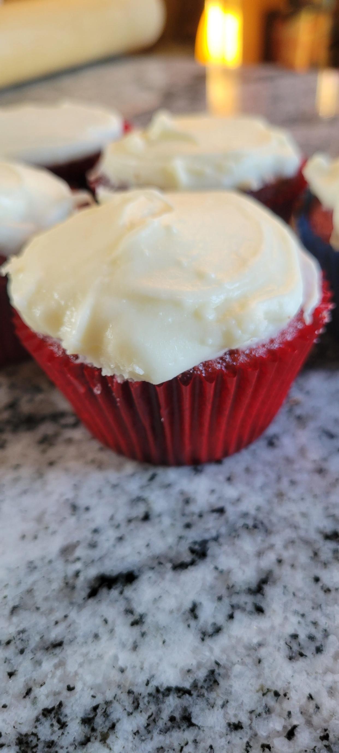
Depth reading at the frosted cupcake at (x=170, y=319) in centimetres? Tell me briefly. About 16.5 cm from the camera.
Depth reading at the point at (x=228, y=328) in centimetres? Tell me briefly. About 16.7 cm from the camera.
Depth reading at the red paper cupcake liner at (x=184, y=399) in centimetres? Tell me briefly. About 17.7 cm from the camera.
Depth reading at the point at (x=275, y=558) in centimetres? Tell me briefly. About 17.7 cm from the camera.
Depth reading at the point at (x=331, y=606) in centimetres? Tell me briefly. About 16.7 cm from the camera.
